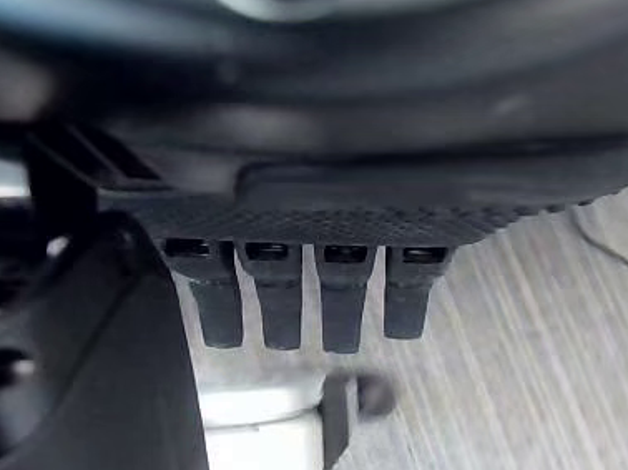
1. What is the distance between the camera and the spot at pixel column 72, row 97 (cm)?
Roughly 5.5cm from the viewpoint.
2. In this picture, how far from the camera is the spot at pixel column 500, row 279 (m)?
I'd say 0.711m.
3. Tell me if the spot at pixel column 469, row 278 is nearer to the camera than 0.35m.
no
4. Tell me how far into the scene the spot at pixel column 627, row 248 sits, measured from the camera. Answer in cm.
The depth is 75.5cm.
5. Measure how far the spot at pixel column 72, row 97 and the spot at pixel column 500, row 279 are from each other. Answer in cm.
Roughly 72.4cm in a straight line.
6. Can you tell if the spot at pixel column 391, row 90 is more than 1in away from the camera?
yes
